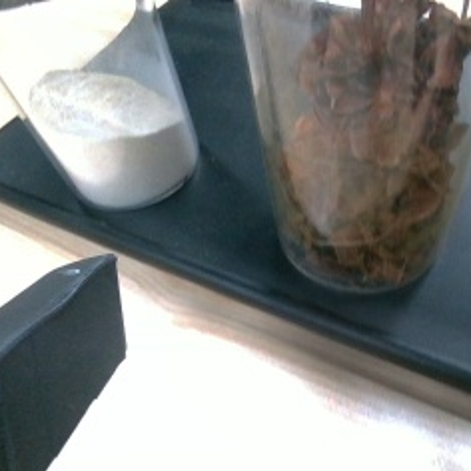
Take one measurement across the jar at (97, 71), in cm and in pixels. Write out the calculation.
Actual size ≈ 5.9 cm
Edge pixels: (24, 121), (161, 28)
Size in the image = √((161 − 24)² + (121 − 28)²) = 166 px
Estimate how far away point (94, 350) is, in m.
0.08
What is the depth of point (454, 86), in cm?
10.2
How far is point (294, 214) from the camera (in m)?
0.14
